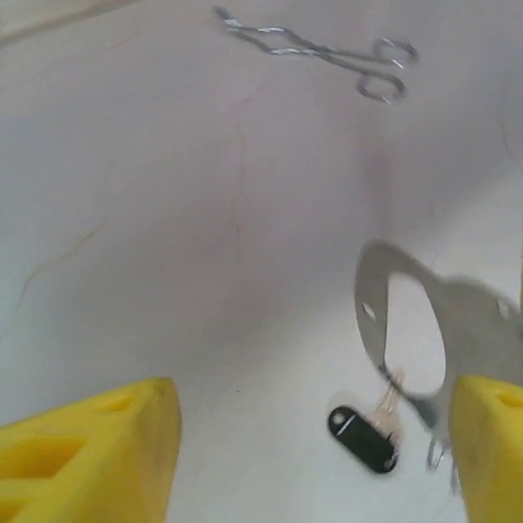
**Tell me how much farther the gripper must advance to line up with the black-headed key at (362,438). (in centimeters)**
Close to 14.6 cm.

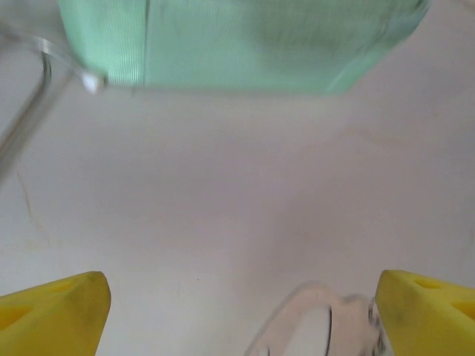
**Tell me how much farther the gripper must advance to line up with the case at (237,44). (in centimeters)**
Close to 13.4 cm.

